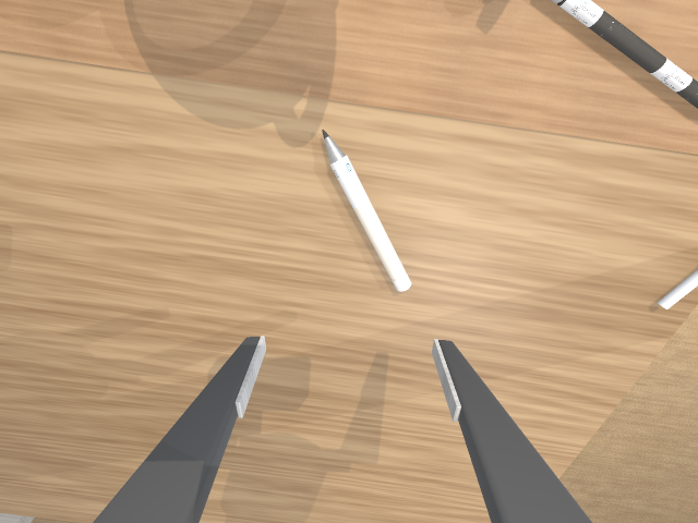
**In the end effector frame, what up/down move lines me up with the pen near [366, 214]? Answer in a sentence.**
In the tool frame, the up-or-down offset from the tool line to the pen near [366, 214] is 4.4cm up.

**To line the hand up with the pen near [633, 47], how far left or right, and how far up or down? Answer in a sentence.**
The horizontal and vertical correction to target the pen near [633, 47] is 12.5cm right and 12.3cm up.

**Tell me the sideways offset of the pen near [366, 214] relative to the end effector. Answer in a sentence.**
Taken left-right from the claw, the pen near [366, 214] is located 0.9cm right.

**At what distance from the camera does the pen near [633, 47] appear? Answer in a sentence.**
The estimated depth of the pen near [633, 47] from the camera is 14.4cm.

**How far is the surface at [429, 166] laterally from where the fingertips are? Answer in a sentence.**
The lateral move that lines the hand up with the surface at [429, 166] is 4.4cm right.

**Required end-effector translation to the surface at [664, 26]? Answer in a sentence.**
In the end effector's own frame, reaching the surface at [664, 26] takes a move of 14.1cm right, 13.1cm up and 6.1cm forward.

**wrist view, how much up or down to line the jaws with the surface at [13, 201]? Answer in a sentence.**
In the gripper frame, the surface at [13, 201]'s up/down displacement from the approach line is 4.6cm up.

**How far do the fingertips need to slide left or right to match up with the surface at [13, 201]? Answer in a sentence.**
The side-to-side move that centers the gripper on the surface at [13, 201] is 20.8cm left.

